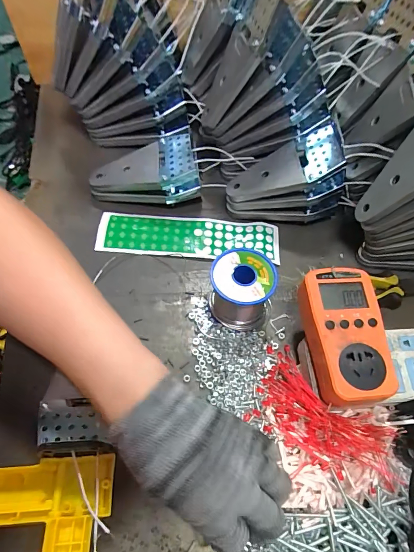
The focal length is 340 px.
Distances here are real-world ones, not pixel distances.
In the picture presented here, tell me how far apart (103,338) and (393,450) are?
0.275 meters

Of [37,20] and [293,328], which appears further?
[37,20]

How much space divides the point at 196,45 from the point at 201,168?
0.458 ft

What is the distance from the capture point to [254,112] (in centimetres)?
43.9

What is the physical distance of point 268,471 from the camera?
0.672ft

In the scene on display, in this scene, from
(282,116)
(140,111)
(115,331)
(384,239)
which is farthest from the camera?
(140,111)

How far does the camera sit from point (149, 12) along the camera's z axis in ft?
1.582

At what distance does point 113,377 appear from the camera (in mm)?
233

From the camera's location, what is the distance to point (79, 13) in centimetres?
42.2

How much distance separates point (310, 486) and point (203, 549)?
4.20 inches

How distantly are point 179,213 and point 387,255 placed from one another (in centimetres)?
27.0

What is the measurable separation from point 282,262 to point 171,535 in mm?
323

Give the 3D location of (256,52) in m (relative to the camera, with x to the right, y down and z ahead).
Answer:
(0.054, -0.215, 0.398)

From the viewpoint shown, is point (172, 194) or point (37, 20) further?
point (37, 20)

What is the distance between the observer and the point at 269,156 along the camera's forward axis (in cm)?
45.7

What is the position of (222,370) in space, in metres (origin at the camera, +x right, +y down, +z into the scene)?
(0.017, 0.102, 0.334)

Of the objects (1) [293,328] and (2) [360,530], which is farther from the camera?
(1) [293,328]

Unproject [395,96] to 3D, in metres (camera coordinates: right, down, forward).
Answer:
(0.204, -0.180, 0.394)

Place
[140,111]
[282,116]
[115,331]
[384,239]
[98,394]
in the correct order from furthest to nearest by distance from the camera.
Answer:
[140,111], [282,116], [384,239], [115,331], [98,394]

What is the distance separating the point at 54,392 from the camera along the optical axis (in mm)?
297

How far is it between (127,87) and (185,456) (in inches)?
17.73

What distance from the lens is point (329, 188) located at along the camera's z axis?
1.392 feet

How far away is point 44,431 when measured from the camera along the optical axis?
27.2 centimetres
